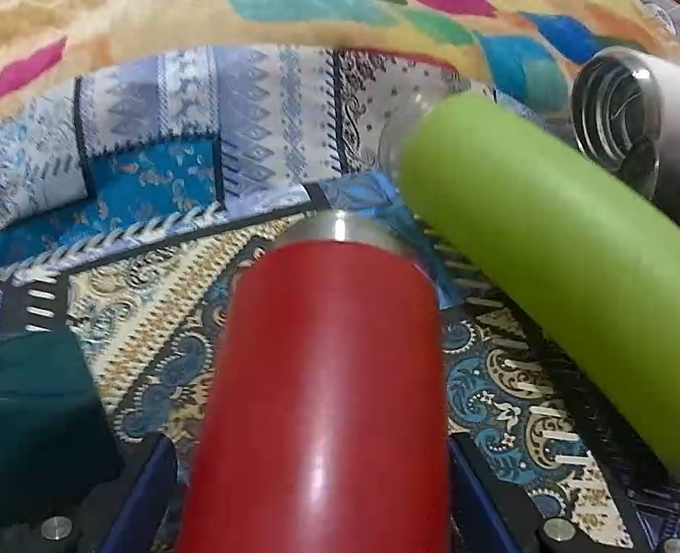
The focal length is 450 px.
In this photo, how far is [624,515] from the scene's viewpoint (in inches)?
4.37

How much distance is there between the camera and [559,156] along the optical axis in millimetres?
137

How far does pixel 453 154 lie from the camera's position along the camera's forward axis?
151mm

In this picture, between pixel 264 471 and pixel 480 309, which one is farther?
pixel 480 309

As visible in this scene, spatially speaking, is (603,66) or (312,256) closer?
(312,256)

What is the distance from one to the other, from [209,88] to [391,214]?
211 millimetres

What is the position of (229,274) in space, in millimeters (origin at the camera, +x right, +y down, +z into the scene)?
(-44, -1, 174)

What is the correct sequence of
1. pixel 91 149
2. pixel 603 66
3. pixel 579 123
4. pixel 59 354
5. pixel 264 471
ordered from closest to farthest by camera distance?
pixel 264 471, pixel 59 354, pixel 603 66, pixel 579 123, pixel 91 149

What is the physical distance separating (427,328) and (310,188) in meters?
0.122

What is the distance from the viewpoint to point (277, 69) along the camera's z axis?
1.129 ft

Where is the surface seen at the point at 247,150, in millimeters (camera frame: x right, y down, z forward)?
(-72, -102, 341)

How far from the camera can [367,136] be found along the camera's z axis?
1.322 feet

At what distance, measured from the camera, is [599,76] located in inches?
8.21

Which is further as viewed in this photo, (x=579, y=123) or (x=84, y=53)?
(x=84, y=53)

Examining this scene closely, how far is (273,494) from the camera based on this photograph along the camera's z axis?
6.9 centimetres

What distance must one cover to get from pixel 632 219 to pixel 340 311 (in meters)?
0.099

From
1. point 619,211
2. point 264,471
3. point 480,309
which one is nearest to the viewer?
point 264,471

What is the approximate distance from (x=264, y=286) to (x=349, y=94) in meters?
0.328

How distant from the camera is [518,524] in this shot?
0.232 feet

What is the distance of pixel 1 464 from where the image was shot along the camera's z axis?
7.2 centimetres

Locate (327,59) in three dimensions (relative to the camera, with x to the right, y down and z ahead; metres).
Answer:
(-0.008, -0.196, 0.367)

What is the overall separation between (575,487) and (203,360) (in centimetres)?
13.6

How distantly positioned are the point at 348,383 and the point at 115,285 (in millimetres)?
128
